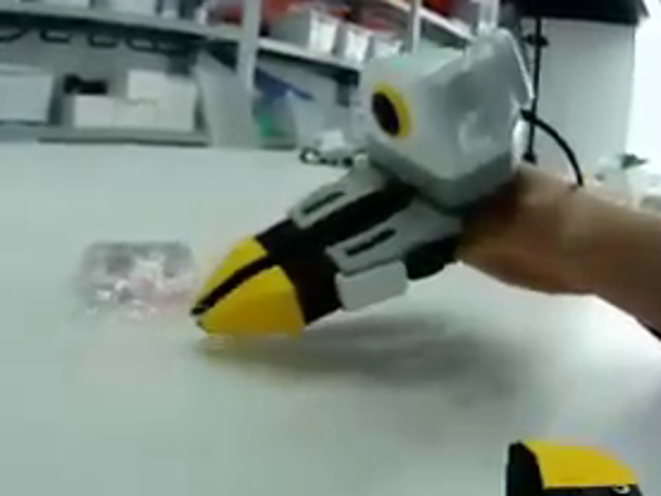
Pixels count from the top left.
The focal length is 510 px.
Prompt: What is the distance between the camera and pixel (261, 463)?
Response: 17.9 cm

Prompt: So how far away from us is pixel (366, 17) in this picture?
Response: 374.0 cm

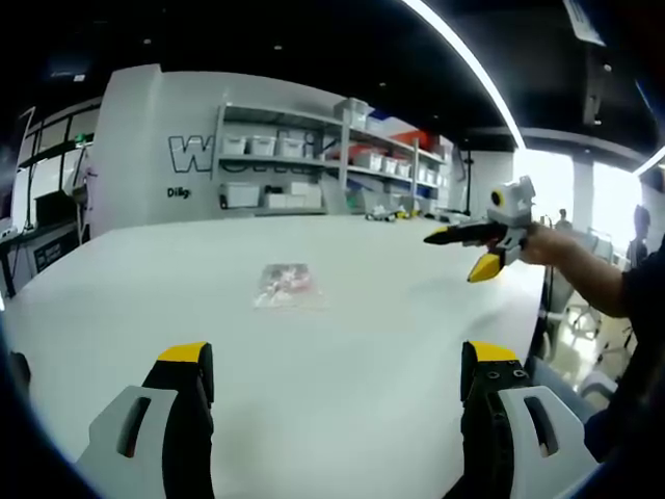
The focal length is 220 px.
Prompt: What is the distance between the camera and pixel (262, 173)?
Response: 261.0 cm

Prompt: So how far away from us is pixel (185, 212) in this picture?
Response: 213.5 cm

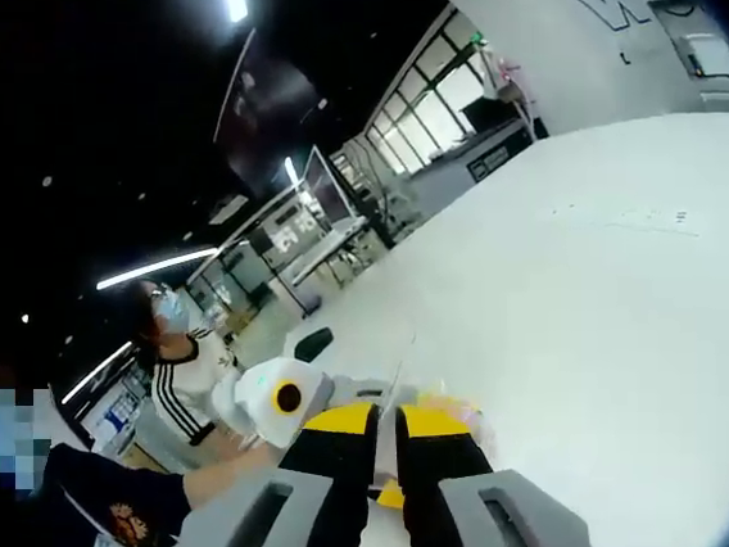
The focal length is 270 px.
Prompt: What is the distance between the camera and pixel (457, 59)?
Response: 282.1 cm

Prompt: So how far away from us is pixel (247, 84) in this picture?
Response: 64.4 cm

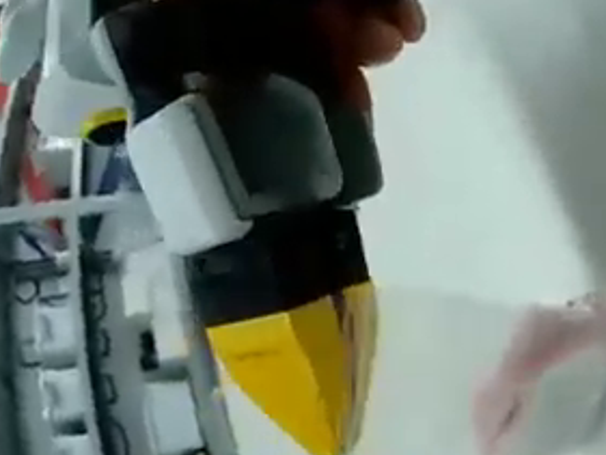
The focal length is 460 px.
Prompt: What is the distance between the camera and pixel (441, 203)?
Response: 25.0 cm

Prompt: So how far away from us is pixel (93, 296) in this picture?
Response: 269.0 cm

